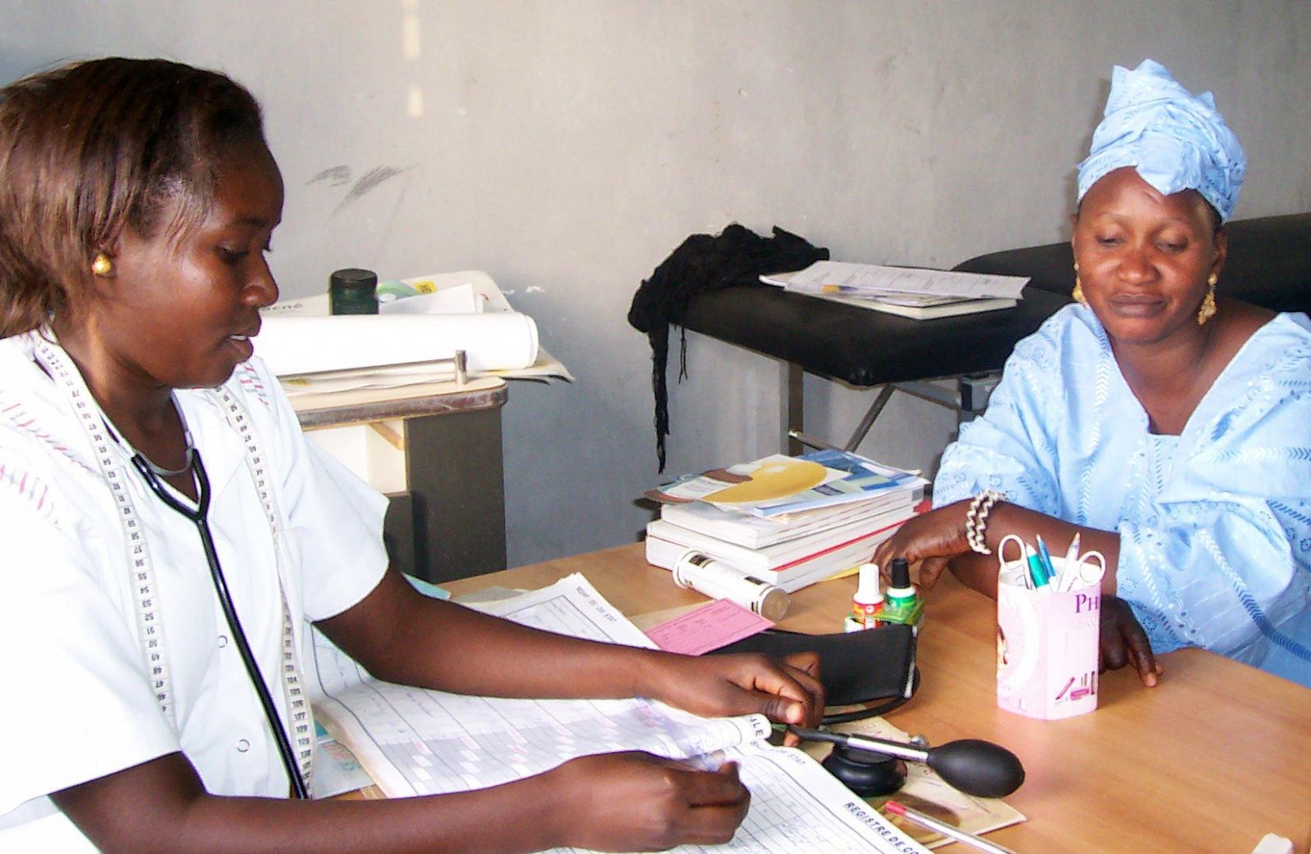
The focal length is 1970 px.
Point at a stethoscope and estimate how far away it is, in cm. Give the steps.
Location: (224, 598)
Endpoints: (141, 454), (306, 799)
Apparent span = sqrt((306 - 141)^2 + (799 - 454)^2) = 382 px
Actual span ≈ 34.3 cm
Depth = focal length * actual span / apparent span = 1970 * 34.3 / 382 = 176.9 cm
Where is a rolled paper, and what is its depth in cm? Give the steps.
Location: (396, 341)
Endpoints: (257, 343), (535, 338)
Apparent span = sqrt((535 - 257)^2 + (343 - 338)^2) = 278 px
Actual span ≈ 36.3 cm
Depth = focal length * actual span / apparent span = 1970 * 36.3 / 278 = 257.2 cm
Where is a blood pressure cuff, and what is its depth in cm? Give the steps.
Location: (849, 661)
Endpoints: (718, 650), (914, 671)
Apparent span = sqrt((914 - 718)^2 + (671 - 650)^2) = 197 px
Actual span ≈ 19.1 cm
Depth = focal length * actual span / apparent span = 1970 * 19.1 / 197 = 191.0 cm
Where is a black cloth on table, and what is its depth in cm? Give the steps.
Location: (699, 277)
Endpoints: (652, 388), (775, 225)
Apparent span = sqrt((775 - 652)^2 + (388 - 225)^2) = 204 px
Actual span ≈ 37.5 cm
Depth = focal length * actual span / apparent span = 1970 * 37.5 / 204 = 362.1 cm
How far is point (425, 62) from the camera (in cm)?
332.0
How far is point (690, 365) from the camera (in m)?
3.807
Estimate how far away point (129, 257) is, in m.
1.670
